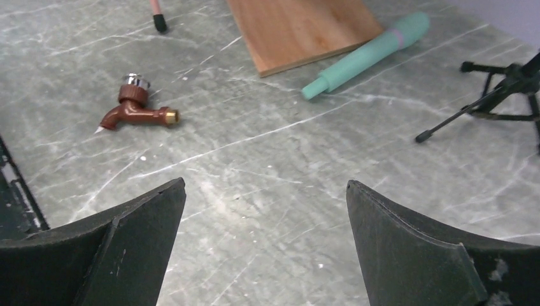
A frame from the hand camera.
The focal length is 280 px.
Distance of point column 153, row 229 from the lens?
=> 11.1 cm
Does point column 214, row 259 or point column 444, row 108 sit farther from the camera?
=> point column 444, row 108
Depth estimate for point column 65, row 183, please.
=> 36.1 cm
